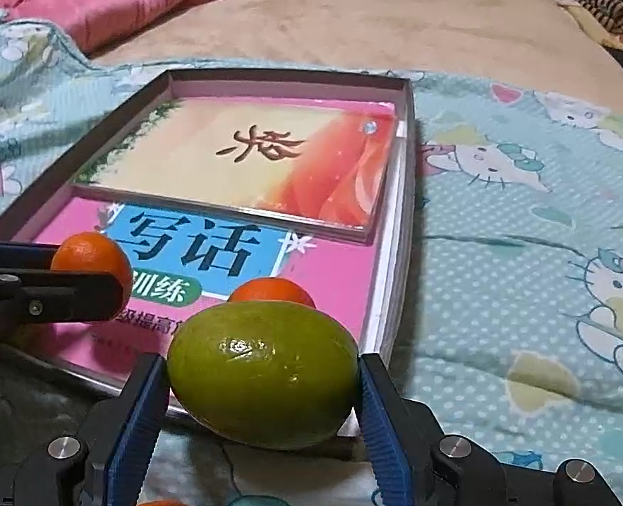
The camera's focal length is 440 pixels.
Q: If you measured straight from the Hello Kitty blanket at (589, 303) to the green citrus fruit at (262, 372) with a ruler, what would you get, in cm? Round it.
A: 18cm
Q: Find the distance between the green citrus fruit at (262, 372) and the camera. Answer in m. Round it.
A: 0.10m
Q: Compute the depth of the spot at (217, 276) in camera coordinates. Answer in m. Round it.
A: 0.22m
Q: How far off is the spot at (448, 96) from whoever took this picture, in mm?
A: 374mm
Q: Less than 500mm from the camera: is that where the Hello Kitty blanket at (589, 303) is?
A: yes
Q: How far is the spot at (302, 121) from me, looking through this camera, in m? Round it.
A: 0.32m
